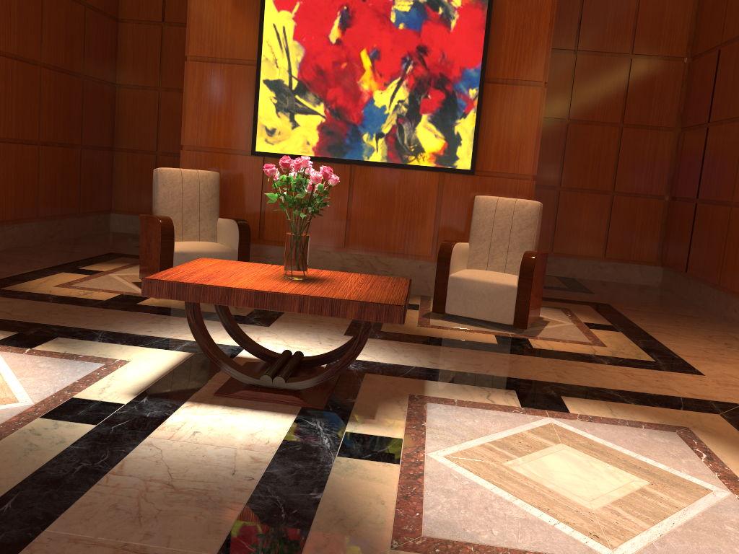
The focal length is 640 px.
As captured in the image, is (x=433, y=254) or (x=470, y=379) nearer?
(x=470, y=379)

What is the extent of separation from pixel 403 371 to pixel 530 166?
108 inches

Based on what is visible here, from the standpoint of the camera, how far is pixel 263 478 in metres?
2.22

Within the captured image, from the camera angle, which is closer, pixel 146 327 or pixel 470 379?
pixel 470 379

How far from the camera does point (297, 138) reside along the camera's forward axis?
5.69 metres

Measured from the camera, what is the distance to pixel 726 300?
6034mm

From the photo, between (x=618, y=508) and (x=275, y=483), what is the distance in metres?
1.19

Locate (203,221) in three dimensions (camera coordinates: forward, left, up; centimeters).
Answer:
(538, 139, 25)

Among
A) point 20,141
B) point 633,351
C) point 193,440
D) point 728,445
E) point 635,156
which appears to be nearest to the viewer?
point 193,440

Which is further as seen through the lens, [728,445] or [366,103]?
[366,103]

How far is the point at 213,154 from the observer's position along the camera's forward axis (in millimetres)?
5848

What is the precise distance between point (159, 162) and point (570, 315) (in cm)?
542

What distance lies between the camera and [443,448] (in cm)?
259

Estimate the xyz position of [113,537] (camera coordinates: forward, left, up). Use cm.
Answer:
(181, 72, -81)

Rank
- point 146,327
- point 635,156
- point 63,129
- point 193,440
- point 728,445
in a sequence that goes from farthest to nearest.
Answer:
point 635,156, point 63,129, point 146,327, point 728,445, point 193,440

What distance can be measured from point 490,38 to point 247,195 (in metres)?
2.55

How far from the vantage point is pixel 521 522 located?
208cm

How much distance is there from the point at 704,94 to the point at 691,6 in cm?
119

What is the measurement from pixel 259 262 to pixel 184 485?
3915 millimetres

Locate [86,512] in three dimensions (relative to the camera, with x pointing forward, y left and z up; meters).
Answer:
(1.92, 0.85, -0.78)

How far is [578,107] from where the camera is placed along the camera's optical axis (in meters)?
7.56

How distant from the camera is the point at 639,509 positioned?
223 centimetres

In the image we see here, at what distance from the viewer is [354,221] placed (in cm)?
579
